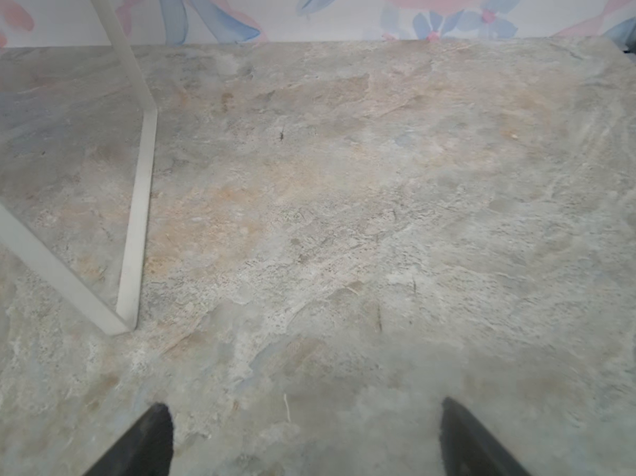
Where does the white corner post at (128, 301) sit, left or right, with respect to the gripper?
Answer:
left
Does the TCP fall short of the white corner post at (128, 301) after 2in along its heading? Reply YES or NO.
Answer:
YES
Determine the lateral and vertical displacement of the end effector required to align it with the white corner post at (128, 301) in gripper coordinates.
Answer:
left by 3.8in and down by 1.6in
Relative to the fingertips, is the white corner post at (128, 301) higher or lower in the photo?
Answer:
higher
